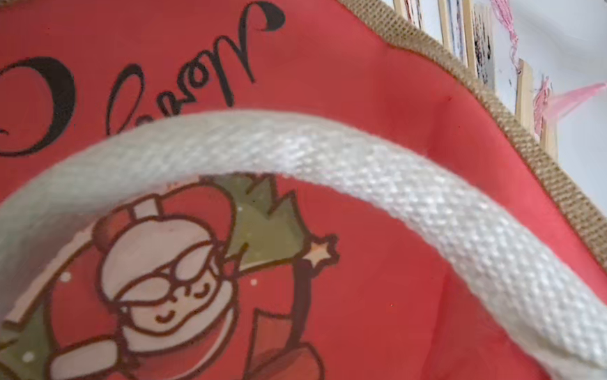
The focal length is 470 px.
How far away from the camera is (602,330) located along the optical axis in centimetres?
6.8

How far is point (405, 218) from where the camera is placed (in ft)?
0.27

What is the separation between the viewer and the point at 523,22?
575 mm

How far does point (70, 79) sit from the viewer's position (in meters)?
0.20

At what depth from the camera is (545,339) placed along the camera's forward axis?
73 millimetres

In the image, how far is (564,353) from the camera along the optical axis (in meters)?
0.07

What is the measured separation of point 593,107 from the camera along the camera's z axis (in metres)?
0.65

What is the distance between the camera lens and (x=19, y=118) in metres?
0.19

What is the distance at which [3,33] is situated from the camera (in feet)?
0.67
